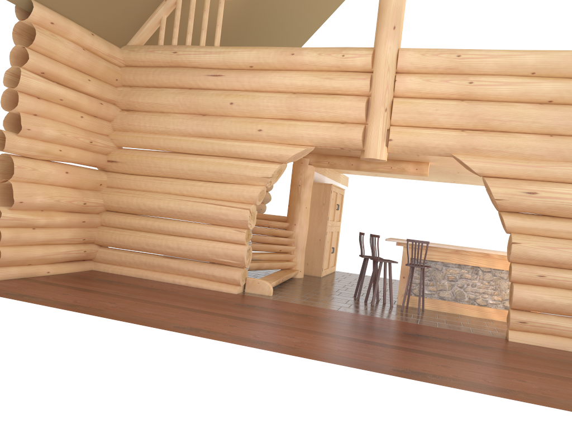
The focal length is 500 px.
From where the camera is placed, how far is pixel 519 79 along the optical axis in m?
7.72

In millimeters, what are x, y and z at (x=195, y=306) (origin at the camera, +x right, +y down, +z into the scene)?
(-1350, 1375, 7414)

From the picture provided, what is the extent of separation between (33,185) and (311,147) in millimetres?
4675

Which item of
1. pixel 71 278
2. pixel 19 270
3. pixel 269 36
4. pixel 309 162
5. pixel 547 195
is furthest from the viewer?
pixel 269 36

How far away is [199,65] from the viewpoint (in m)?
9.36

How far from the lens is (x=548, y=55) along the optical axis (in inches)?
298

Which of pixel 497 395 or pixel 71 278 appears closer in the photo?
pixel 497 395

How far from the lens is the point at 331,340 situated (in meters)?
6.29

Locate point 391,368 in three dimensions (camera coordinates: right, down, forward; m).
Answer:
(1.14, 1.67, 5.35)

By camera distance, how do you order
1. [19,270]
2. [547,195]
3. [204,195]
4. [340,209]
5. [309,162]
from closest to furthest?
[547,195]
[19,270]
[204,195]
[309,162]
[340,209]

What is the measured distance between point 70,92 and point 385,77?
533 cm

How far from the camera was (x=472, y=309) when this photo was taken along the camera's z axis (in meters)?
9.29

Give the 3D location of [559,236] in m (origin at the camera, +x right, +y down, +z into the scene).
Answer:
(4.16, 0.33, 7.51)

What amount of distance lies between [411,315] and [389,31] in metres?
4.84

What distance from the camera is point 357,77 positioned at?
8.43 m

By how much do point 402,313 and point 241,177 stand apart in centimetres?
379

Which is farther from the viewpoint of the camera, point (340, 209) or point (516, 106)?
point (340, 209)

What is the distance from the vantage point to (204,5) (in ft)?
31.0

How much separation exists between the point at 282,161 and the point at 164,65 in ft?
10.2

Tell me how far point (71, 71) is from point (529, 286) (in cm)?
825

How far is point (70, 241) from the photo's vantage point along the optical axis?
9.08 metres

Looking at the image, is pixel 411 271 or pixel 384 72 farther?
pixel 411 271

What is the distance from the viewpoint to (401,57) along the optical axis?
818cm
